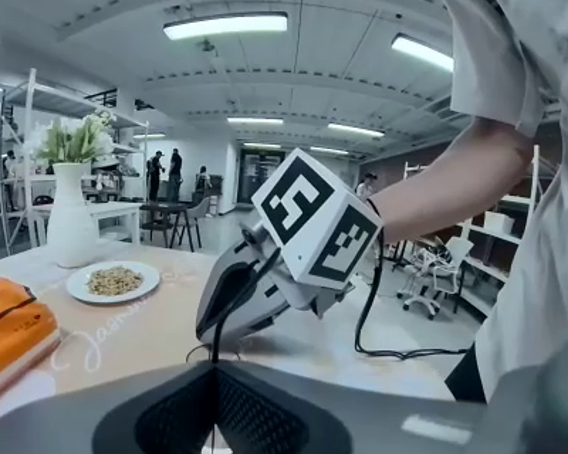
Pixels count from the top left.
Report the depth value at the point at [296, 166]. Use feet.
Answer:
Along the camera's viewing axis, the point at [296, 166] is 0.6 feet out.
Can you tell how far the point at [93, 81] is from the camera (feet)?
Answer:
The range from the camera to the point at [93, 81] is 8.0 feet.
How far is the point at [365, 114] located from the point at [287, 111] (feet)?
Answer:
The estimated distance from the point at [287, 111] to the point at [365, 114] is 5.7 feet.
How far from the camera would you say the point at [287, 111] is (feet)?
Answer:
The distance between the lens and the point at [287, 111] is 16.1 feet.
